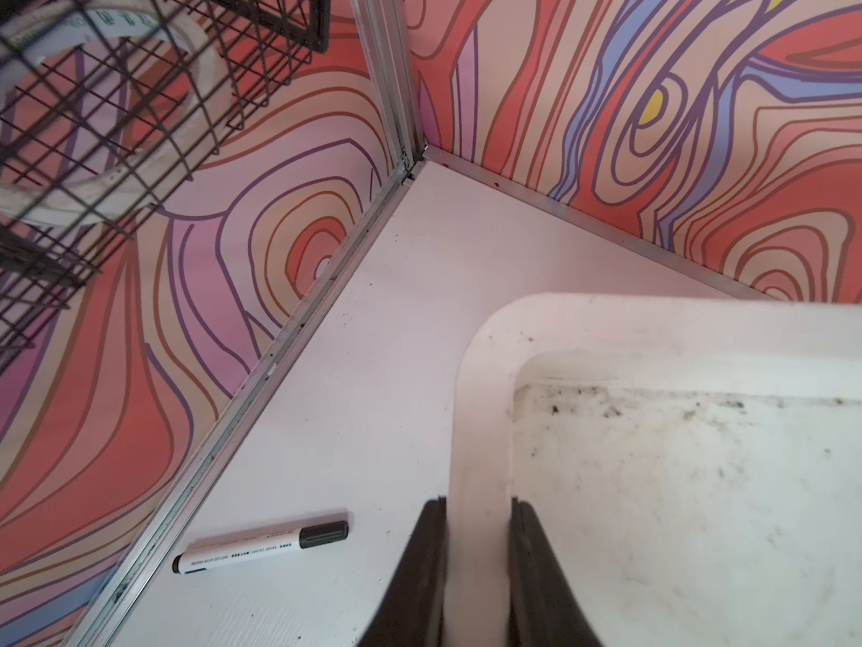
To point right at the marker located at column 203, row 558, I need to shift 9 inches to the left and 9 inches down.
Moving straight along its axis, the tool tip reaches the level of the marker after 5 inches.
